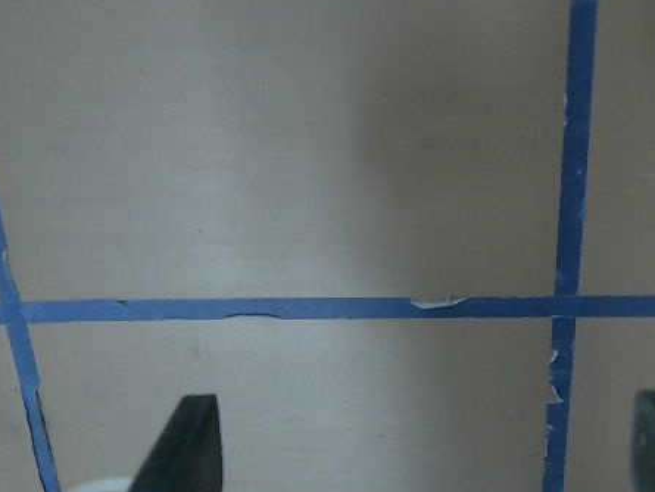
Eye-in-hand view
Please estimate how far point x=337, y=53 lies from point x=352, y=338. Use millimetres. 118 mm
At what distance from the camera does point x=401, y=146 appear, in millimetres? 268 mm
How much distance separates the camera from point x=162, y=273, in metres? 0.298 m
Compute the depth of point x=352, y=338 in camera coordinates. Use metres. 0.296 m
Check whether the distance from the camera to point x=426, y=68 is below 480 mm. yes
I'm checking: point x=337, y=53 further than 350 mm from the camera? no
